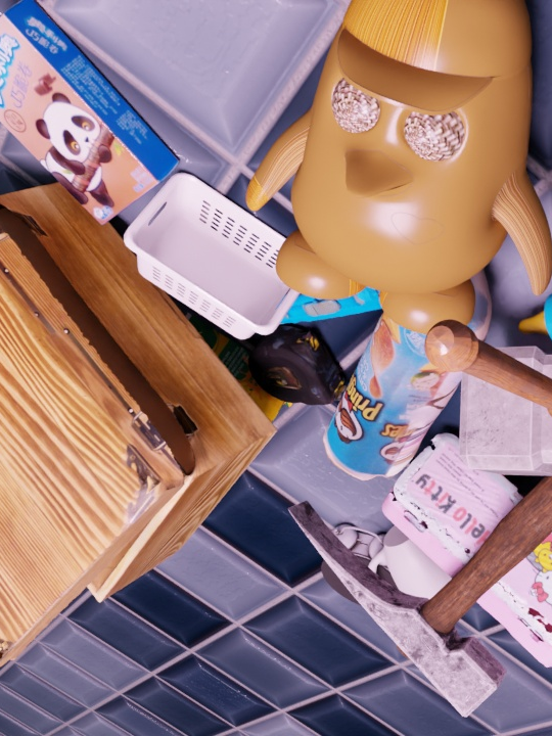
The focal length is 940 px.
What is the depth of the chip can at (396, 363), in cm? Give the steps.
Opposite edges: (479, 272), (368, 480)
Actual size parallel to the image plane ≈ 18.2 cm
Apparent size = √((479 - 368)² + (480 - 272)²) = 236 px
Distance from the camera = focal length × actual size / apparent size = 940 × 18.2 / 236 = 72.5 cm
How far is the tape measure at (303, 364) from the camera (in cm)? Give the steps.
Opposite edges: (250, 370), (343, 370)
Actual size parallel to the image plane ≈ 7.9 cm
Apparent size = 343 - 250 = 93 px
Distance from the camera = focal length × actual size / apparent size = 940 × 7.9 / 93 = 79.8 cm
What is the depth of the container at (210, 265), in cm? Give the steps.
Opposite edges: (143, 209), (290, 308)
Actual size parallel to the image plane ≈ 13.7 cm
Apparent size = √((290 - 143)² + (308 - 209)²) = 177 px
Distance from the camera = focal length × actual size / apparent size = 940 × 13.7 / 177 = 72.8 cm
